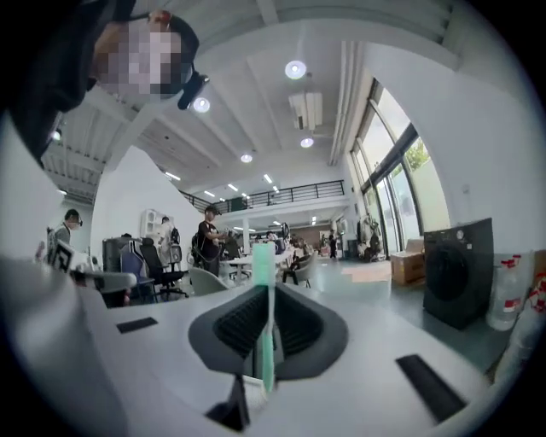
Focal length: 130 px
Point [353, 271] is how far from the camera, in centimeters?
I'd estimate 286.5 cm.
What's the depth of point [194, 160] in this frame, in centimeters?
Somewhere near 637.5 cm.
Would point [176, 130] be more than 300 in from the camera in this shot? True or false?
False.
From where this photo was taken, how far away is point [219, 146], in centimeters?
Point [219, 146] sits about 574.4 cm away.
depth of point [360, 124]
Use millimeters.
It's about 3377 mm away.
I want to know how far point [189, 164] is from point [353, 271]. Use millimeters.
Somewhere around 9256 mm.
